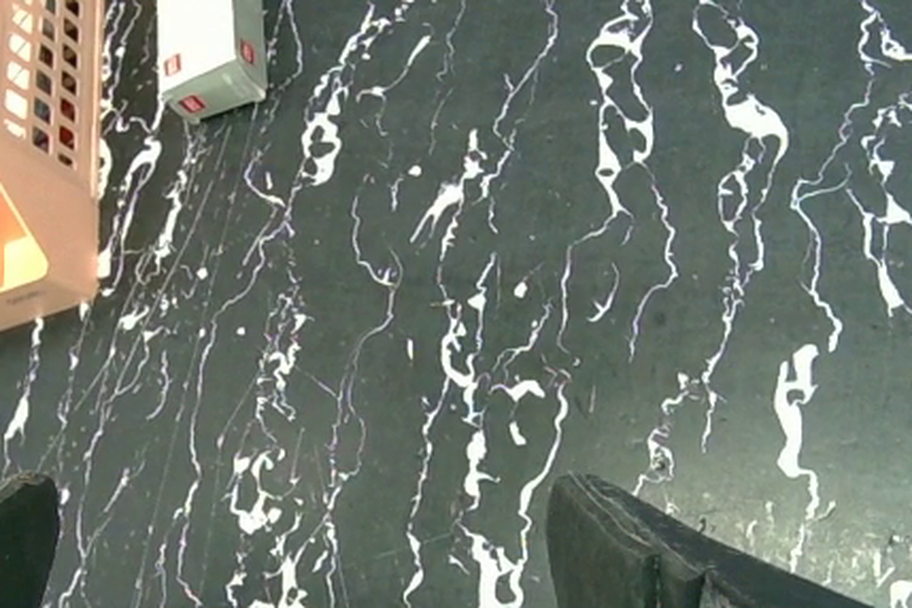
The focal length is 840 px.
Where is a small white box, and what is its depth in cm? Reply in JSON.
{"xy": [209, 3], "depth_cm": 47.9}
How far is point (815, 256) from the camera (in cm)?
33.3
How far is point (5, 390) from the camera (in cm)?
53.4
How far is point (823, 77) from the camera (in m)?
0.347
